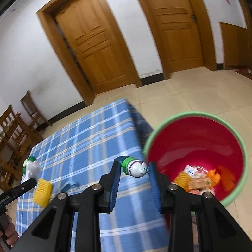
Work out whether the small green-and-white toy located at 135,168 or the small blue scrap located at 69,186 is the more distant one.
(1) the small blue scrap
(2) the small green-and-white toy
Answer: 1
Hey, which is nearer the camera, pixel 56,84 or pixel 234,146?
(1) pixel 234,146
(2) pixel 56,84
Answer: 1
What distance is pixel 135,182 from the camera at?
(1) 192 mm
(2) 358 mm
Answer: 1
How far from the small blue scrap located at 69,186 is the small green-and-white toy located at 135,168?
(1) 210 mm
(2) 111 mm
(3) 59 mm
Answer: 1
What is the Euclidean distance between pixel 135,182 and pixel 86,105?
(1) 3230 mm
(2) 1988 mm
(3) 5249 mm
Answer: 2
